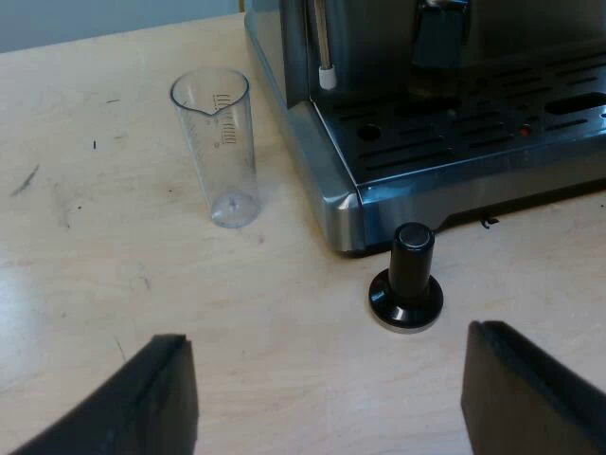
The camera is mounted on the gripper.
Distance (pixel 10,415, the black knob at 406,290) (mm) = 255
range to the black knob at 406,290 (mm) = 366
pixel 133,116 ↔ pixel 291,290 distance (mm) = 265
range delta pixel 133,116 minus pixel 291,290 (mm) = 148
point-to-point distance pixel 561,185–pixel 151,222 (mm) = 316
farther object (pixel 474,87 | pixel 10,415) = pixel 474,87
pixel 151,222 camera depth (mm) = 457
